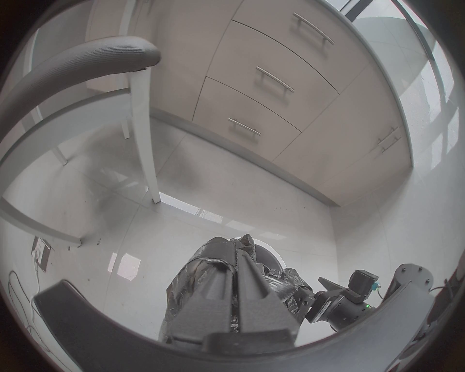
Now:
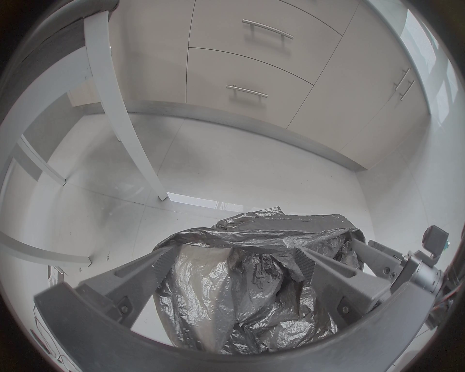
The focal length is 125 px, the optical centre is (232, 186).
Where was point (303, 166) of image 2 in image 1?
[280, 196]
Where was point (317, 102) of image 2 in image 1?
[302, 146]
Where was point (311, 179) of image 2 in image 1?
[284, 208]
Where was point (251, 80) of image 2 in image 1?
[251, 118]
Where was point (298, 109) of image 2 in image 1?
[285, 149]
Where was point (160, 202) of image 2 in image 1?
[153, 205]
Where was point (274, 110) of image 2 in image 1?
[264, 145]
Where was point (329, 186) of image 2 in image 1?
[300, 216]
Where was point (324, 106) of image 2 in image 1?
[308, 150]
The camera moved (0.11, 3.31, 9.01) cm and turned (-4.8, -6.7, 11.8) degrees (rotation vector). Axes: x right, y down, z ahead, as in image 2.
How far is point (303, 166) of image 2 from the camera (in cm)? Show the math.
In image 1: (280, 196)
Lens distortion: too large to triangulate
Estimated depth ≈ 59.2 cm
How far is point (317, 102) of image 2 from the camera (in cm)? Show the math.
In image 1: (302, 146)
Lens distortion: too large to triangulate
Estimated depth ≈ 37.8 cm
